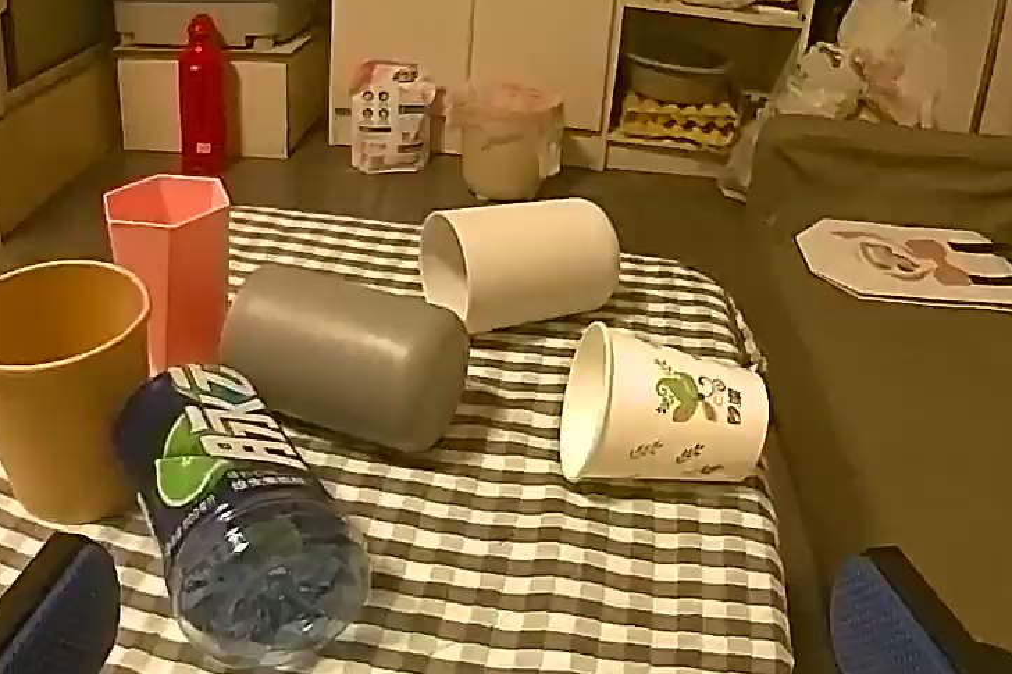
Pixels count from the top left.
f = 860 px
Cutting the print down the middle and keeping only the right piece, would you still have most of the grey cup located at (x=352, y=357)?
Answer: no
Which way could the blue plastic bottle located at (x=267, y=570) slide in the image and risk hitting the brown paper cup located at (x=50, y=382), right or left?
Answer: left
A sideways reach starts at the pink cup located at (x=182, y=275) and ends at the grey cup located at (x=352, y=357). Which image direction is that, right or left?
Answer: right
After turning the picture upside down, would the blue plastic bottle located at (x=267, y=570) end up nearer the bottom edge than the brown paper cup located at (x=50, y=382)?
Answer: no
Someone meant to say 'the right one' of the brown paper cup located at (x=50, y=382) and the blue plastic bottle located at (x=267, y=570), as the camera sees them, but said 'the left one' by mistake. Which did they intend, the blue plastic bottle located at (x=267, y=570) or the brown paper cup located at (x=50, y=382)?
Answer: the blue plastic bottle
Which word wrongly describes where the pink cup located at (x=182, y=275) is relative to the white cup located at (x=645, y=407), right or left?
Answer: right
